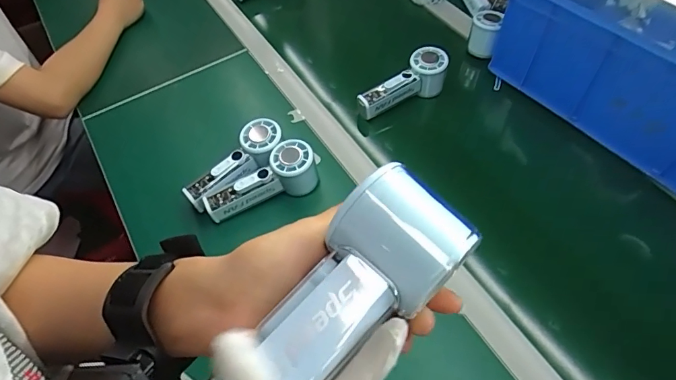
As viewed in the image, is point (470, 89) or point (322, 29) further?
point (322, 29)

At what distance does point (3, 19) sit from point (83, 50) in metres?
0.29

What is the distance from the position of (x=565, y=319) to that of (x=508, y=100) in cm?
36.4

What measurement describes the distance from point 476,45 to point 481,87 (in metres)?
0.09

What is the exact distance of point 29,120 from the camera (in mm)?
871

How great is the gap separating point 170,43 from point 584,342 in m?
0.88

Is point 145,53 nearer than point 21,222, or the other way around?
point 21,222

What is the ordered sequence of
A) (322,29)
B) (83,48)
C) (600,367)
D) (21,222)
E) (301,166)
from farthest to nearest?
1. (322,29)
2. (83,48)
3. (600,367)
4. (301,166)
5. (21,222)

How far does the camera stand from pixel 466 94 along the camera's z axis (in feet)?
2.43

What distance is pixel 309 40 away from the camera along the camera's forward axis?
1.40m

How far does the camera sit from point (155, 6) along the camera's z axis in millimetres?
890

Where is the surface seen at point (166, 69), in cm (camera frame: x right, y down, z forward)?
(-30.6, -21.4, 77.4)

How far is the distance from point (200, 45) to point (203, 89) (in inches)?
3.37

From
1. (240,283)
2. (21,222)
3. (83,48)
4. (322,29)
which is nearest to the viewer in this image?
(240,283)

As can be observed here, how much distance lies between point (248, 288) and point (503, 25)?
662mm

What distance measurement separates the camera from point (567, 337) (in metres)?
0.69

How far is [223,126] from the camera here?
82.5cm

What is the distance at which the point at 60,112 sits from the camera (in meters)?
0.70

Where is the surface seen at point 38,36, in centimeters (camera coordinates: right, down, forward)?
(-64.0, -32.7, 92.5)

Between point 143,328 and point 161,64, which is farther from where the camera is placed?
point 161,64

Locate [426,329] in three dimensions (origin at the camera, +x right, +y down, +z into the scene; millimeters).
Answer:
(43, 69, 213)

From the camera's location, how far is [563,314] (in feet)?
2.28

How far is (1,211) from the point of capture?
0.888 ft
